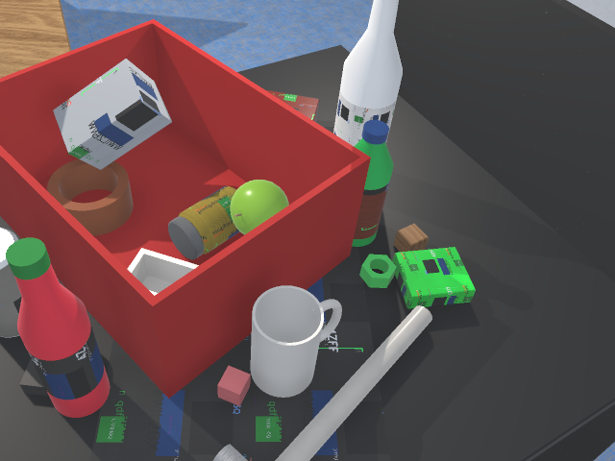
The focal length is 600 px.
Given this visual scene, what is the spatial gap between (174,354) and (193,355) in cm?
3.6

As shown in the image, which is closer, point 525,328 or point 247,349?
point 247,349

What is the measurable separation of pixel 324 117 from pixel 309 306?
0.462 metres

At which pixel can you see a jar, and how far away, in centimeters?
(204, 225), 73.3 centimeters

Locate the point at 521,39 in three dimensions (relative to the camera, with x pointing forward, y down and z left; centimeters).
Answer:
(89.9, -28.2, -31.5)

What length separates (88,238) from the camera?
559mm

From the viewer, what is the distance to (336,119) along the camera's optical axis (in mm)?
822

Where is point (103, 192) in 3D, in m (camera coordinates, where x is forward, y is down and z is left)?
(0.834, -0.054, 0.288)

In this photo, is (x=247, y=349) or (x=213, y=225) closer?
(x=247, y=349)

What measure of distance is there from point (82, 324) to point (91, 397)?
111 mm

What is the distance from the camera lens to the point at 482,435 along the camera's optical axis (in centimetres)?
64.5

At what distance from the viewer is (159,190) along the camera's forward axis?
0.846 m

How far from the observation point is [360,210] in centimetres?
76.0

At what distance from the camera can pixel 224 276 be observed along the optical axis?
0.578 meters

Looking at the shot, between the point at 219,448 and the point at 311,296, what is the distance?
0.593 feet

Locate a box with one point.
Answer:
[111,115]

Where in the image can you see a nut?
[381,265]

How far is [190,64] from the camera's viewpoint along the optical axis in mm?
820

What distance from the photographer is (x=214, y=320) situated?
2.017ft
